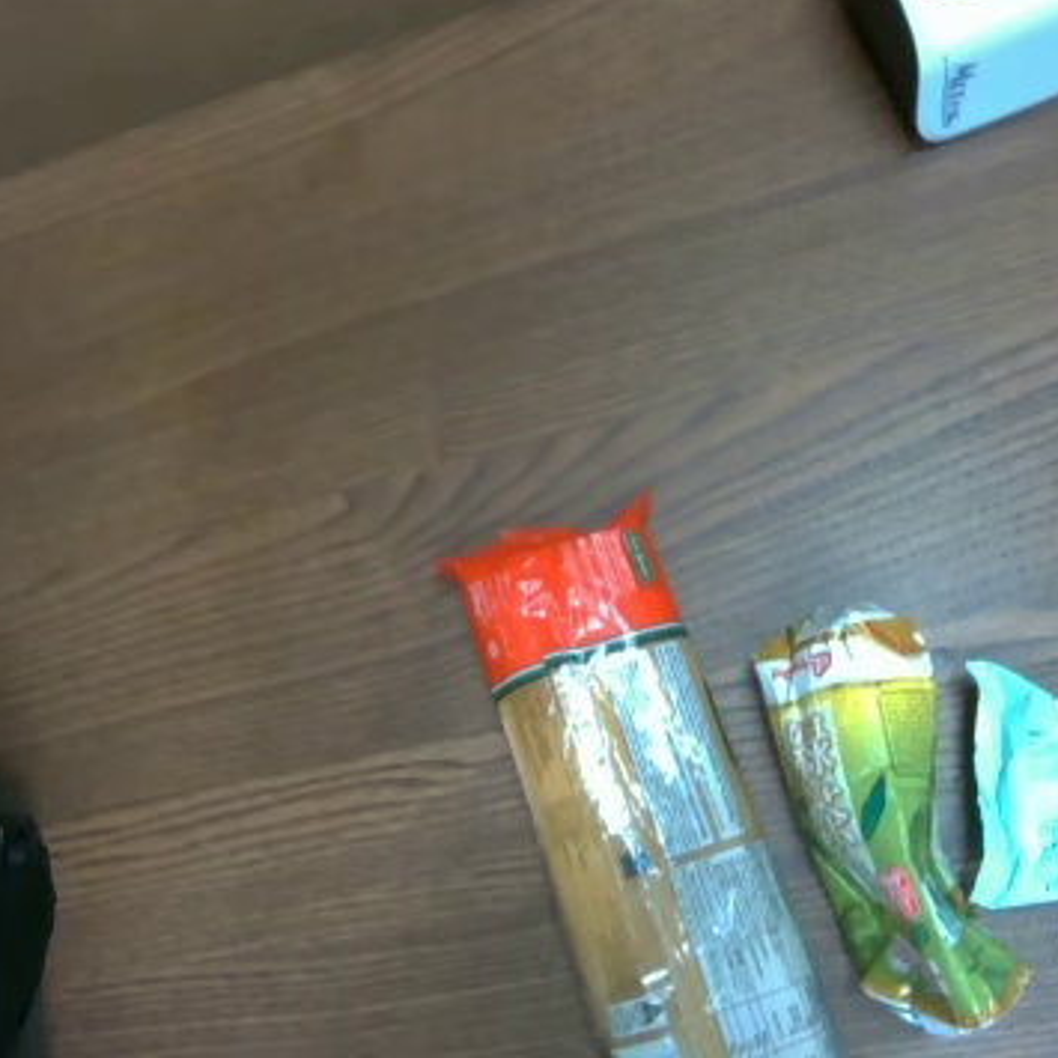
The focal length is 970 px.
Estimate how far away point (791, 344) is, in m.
0.43
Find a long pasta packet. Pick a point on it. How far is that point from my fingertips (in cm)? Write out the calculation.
Where the fingertips would meet: at (534, 867), depth ≈ 9.5 cm
Long pasta packet: at (680, 934), depth ≈ 33.5 cm
Forward = object depth - fingertip depth = 33.5 - 9.5 = 24.0 cm
Right of the fingertips ≈ 4.8 cm
Down from the fingertips ≈ 10.8 cm
Total distance = sqrt(forward^2 + right^2 + down^2) = sqrt(24.0^2 + 4.8^2 + 10.8^2) = 26.8 cm
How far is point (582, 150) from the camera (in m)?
0.48
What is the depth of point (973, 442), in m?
0.40
